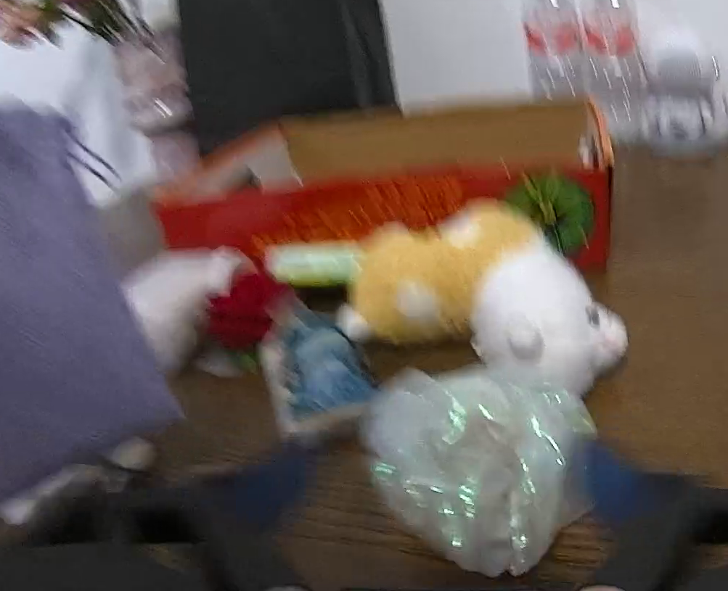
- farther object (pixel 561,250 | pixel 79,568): pixel 561,250
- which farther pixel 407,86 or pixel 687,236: pixel 407,86
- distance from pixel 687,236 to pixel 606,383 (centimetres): 17.6
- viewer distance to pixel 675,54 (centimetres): 44.8
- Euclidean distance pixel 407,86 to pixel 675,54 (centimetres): 33.6
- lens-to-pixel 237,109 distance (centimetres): 64.2
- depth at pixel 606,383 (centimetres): 22.0
